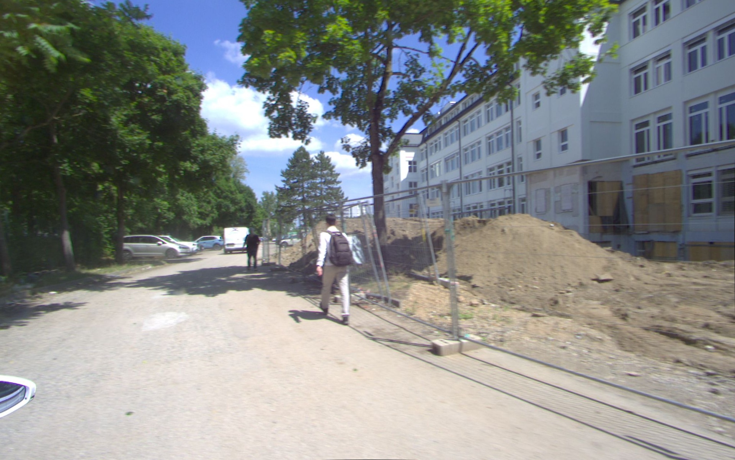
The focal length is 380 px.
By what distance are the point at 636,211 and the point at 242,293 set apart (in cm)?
2909

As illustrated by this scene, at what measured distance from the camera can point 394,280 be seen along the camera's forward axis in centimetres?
839

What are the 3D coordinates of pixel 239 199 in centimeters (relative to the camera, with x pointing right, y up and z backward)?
(-1915, 544, -5601)

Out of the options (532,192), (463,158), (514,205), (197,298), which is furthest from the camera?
(463,158)

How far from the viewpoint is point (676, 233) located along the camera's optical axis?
24490 mm

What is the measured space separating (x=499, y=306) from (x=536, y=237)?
14.1ft

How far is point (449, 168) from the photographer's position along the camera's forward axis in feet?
193

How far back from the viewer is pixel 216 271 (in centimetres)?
1426

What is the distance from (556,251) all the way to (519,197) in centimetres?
3318

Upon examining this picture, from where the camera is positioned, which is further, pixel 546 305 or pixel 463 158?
pixel 463 158

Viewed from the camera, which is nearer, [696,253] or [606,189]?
[696,253]

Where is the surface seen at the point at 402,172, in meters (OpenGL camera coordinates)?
(6.54, 11.76, -71.11)

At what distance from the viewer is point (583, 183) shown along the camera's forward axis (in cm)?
2756

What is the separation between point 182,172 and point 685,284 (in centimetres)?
1977

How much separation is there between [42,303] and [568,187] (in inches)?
1229

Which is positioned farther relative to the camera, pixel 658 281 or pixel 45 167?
pixel 45 167

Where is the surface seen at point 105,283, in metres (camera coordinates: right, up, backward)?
(-7.91, -1.34, -11.30)

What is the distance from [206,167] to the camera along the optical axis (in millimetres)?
18698

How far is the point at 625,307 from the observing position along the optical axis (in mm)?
7059

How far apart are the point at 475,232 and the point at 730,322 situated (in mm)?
7717

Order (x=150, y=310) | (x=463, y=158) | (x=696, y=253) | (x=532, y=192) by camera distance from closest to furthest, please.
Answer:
(x=150, y=310) → (x=696, y=253) → (x=532, y=192) → (x=463, y=158)

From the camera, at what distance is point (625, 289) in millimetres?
9080

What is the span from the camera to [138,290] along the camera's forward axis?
32.1 ft
